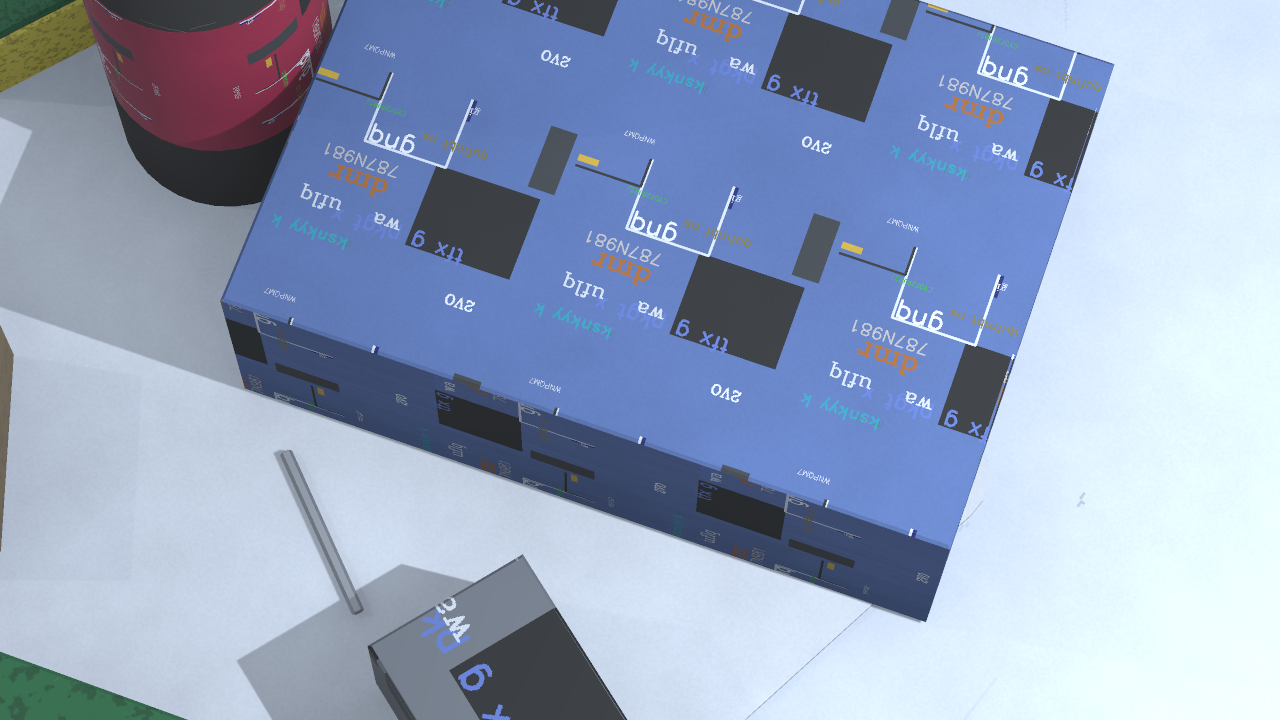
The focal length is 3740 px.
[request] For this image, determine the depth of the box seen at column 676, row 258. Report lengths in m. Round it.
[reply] Roughly 0.92 metres.
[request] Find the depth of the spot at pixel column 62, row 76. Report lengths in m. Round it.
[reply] Roughly 1.01 metres.
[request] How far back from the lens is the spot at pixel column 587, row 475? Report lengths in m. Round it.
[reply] Roughly 0.95 metres.
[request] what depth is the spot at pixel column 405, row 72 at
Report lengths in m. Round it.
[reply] Roughly 0.94 metres.
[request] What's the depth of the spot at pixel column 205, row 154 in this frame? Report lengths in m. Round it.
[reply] Roughly 0.97 metres.
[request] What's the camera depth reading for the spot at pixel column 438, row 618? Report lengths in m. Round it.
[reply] Roughly 0.92 metres.
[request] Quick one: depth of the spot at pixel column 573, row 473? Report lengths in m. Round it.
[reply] Roughly 0.95 metres.
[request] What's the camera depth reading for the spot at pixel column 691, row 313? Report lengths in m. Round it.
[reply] Roughly 0.92 metres.
